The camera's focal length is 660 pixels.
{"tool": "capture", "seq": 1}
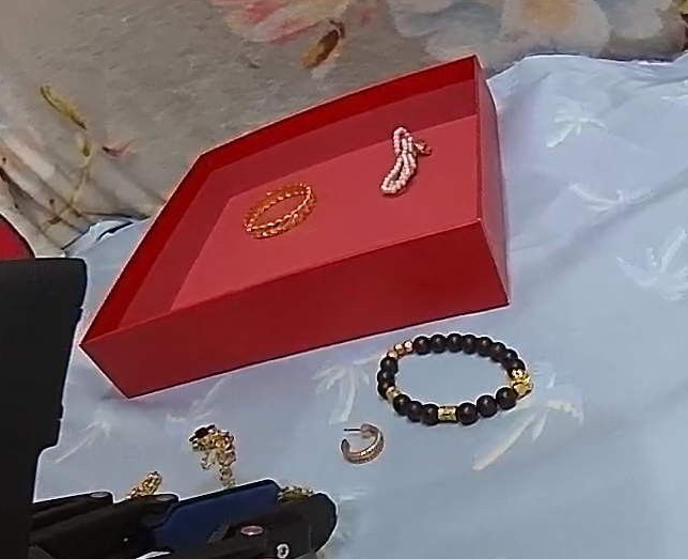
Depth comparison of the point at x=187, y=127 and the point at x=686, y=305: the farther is the point at x=187, y=127.
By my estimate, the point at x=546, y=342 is 11 inches from the camera.
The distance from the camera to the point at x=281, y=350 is 14 inches.
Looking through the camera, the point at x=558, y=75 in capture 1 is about 19 inches away.
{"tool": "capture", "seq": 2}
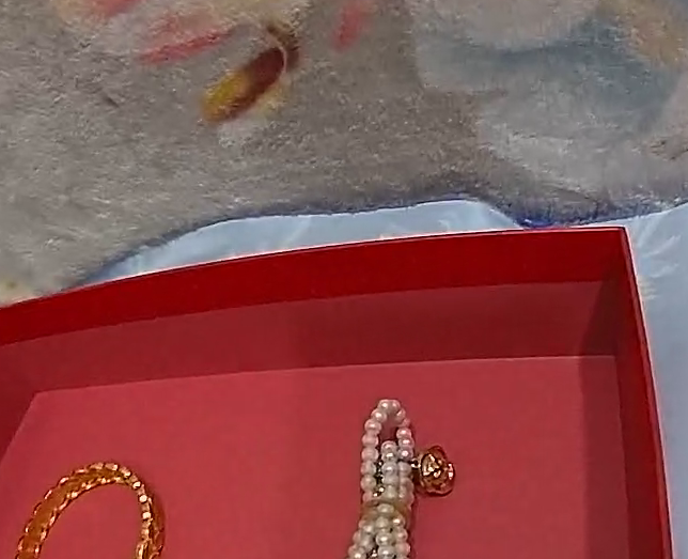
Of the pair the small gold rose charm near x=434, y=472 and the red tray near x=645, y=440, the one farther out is the small gold rose charm.
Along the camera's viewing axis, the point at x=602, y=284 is 7 inches out.
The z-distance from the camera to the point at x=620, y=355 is 7 inches.
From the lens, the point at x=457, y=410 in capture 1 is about 10 inches away.
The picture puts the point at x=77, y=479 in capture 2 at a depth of 8 inches.
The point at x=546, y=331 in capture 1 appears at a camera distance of 11 inches.
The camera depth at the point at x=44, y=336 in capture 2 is 10 inches.
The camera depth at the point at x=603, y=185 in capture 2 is 9 inches.
